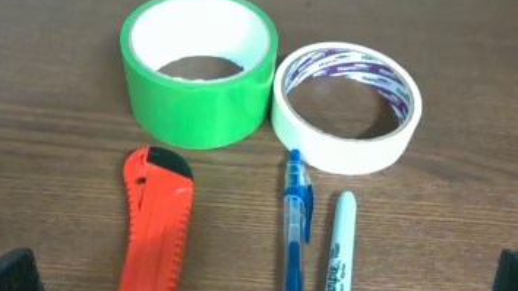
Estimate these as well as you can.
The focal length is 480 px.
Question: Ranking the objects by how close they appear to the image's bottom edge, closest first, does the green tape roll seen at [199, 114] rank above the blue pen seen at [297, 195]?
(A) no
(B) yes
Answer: A

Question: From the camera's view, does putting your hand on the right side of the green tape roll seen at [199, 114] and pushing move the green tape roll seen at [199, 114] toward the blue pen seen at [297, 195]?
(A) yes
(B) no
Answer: B

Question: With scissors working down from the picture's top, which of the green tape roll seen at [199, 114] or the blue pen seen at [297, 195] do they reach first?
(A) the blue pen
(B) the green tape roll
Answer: B

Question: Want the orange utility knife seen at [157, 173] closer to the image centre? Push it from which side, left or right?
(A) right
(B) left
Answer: B

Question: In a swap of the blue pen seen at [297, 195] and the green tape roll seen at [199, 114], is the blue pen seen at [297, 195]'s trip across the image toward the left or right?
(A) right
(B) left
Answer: B

